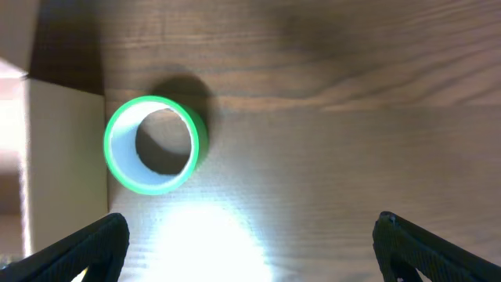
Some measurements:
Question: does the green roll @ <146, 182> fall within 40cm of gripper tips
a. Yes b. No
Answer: a

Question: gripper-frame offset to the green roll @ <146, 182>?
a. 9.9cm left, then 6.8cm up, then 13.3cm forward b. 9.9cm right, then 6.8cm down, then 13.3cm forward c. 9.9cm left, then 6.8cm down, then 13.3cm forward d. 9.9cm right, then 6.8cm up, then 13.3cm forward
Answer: c

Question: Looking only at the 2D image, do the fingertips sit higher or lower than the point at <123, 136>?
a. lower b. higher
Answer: a

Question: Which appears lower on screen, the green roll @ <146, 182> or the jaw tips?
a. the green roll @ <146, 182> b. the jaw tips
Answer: b

